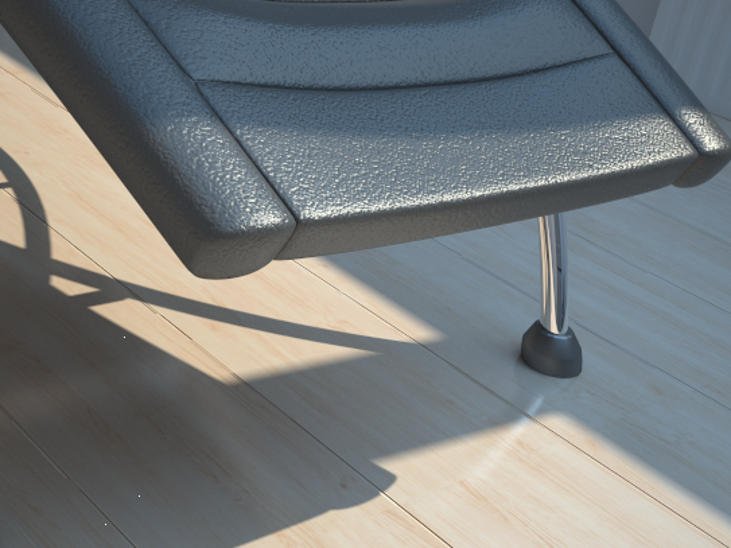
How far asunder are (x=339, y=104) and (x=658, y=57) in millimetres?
413

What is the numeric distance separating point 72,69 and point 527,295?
0.93 m

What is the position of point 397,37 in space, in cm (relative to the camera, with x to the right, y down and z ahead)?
(3, -20, 101)

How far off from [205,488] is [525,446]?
36 cm

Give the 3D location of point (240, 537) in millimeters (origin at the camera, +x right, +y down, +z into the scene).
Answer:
(-107, 225, 1012)

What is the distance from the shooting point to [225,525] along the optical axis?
3.35 ft

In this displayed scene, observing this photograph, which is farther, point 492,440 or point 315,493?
point 492,440

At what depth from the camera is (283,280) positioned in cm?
149

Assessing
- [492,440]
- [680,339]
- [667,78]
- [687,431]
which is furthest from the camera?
[680,339]

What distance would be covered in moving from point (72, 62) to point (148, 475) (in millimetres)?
430

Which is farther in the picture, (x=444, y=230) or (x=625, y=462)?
(x=625, y=462)

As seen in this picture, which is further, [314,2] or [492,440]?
[492,440]

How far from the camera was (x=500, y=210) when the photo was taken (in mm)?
930

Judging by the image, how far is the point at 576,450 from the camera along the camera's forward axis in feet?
4.13

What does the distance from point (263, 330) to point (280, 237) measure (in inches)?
24.0

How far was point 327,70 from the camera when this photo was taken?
3.04 ft

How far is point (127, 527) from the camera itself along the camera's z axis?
0.99 metres

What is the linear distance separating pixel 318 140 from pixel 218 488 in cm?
38

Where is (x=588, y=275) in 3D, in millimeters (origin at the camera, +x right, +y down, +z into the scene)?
(312, 2, 1703)

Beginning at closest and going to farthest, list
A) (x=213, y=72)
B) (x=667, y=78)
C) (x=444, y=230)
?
(x=213, y=72) < (x=444, y=230) < (x=667, y=78)

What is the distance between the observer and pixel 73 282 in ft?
4.50

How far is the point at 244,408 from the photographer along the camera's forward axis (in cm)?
120

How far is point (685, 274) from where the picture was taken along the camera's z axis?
1.78m
